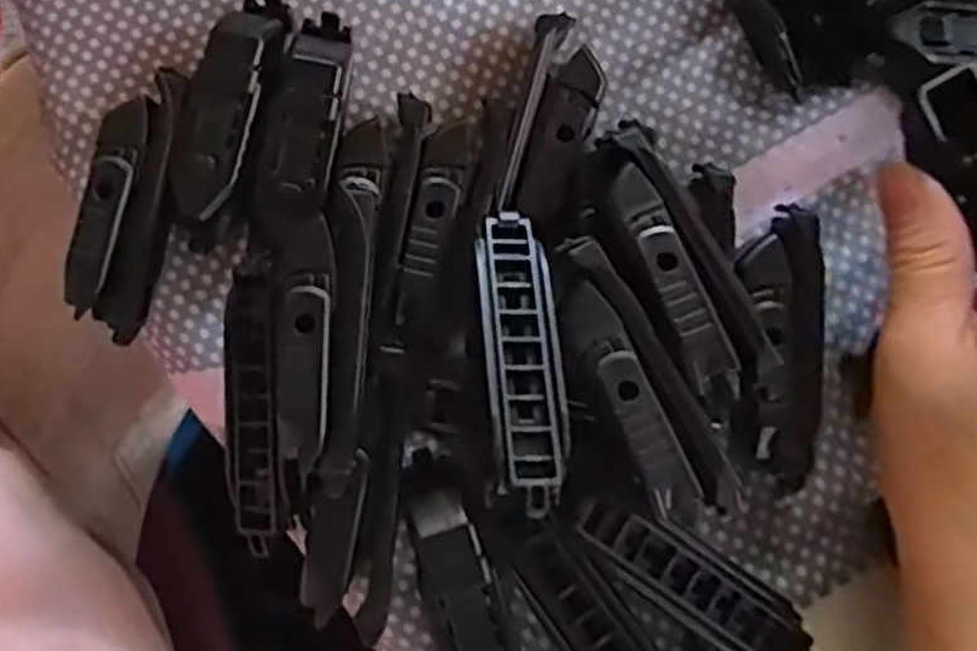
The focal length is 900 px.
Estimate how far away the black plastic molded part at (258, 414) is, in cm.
24.9
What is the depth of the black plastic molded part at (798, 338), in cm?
26.4
